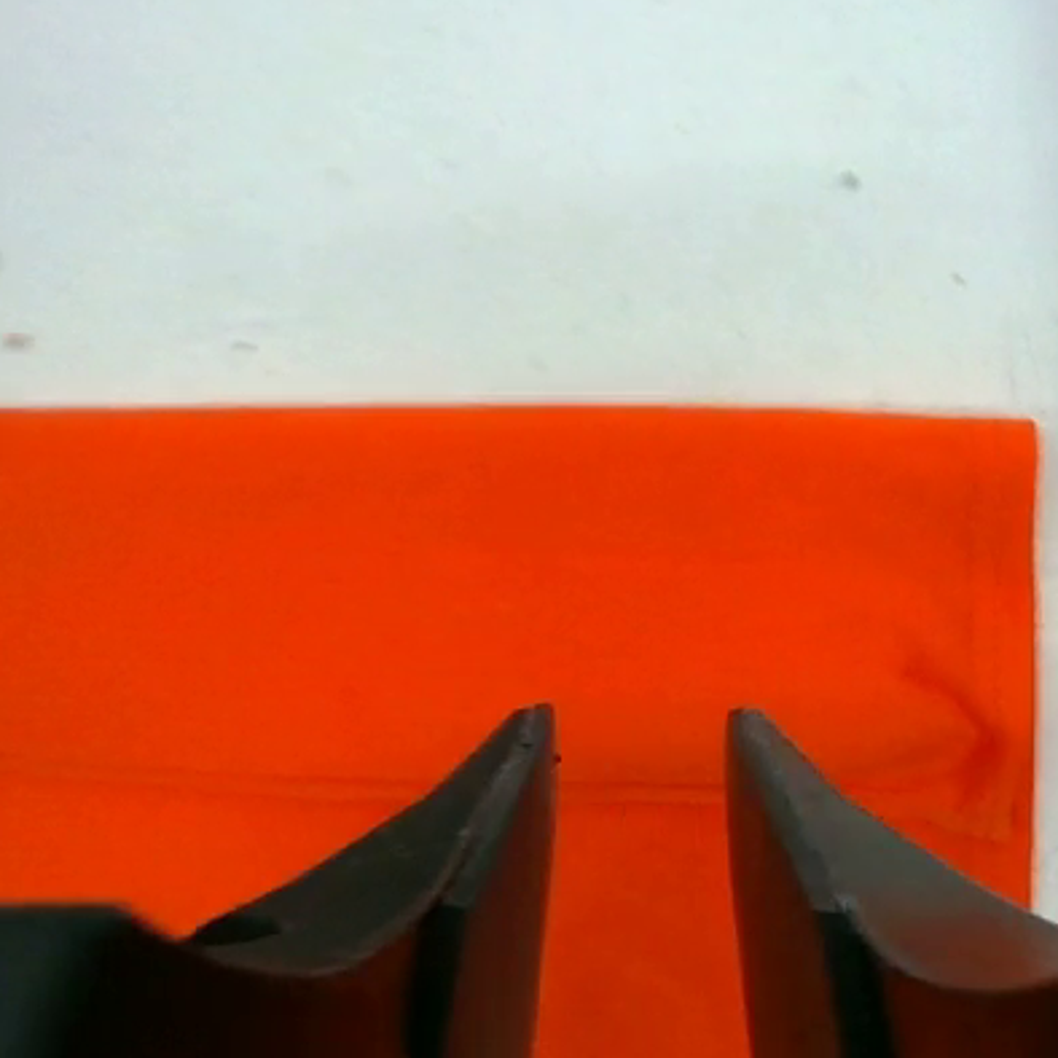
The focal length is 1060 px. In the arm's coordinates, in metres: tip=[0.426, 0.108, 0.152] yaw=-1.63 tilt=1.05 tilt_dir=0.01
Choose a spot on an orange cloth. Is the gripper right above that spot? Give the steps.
Orange cloth: at (98, 656)
Where the gripper would land: (703, 758)
Error right in the image ≈ -0.168 m
Error up in the image ≈ 0.029 m
Image right, in the arm's axes = (cos(yaw), sin(yaw)) = (cos(-1.63), sin(-1.63)) = (-0.059, -0.998)
Image up, in the arm's axes = (-sin(yaw), cos(yaw)) = (0.998, -0.059)
Move = error right * image right + error up * image up = -0.168 * (-0.059, -0.998) + 0.029 * (0.998, -0.059) = (0.039, 0.166) m
Goal = tip + move = (0.426, 0.108) + (0.039, 0.166) = (0.465, 0.274) m
Distance to move = sqrt(0.039^2 + 0.166^2) = 0.171 m
Lined up (within 0.02 m)? 0.171 >= 0.02, so no
